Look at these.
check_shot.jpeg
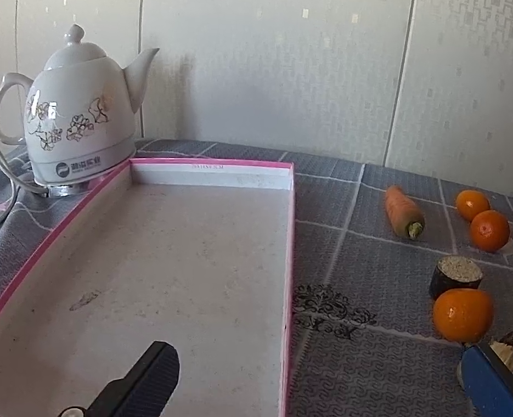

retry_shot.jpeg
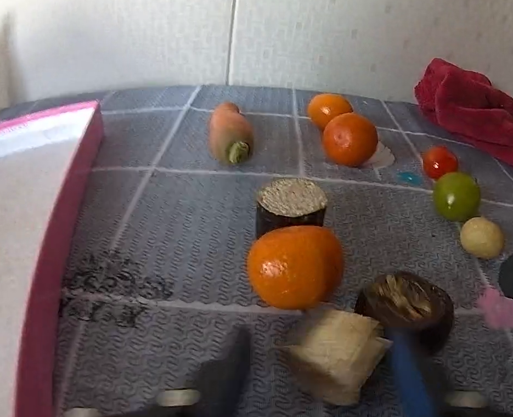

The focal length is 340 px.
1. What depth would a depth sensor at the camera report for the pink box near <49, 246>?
135 mm
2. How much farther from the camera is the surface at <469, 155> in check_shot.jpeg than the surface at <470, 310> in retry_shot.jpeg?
245 mm
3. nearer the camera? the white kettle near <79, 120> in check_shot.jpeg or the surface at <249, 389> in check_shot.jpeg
the surface at <249, 389> in check_shot.jpeg
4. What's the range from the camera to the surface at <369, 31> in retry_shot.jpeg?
331 mm
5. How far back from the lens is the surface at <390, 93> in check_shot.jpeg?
394 mm
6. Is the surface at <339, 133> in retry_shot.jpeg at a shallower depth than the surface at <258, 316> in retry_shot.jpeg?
no
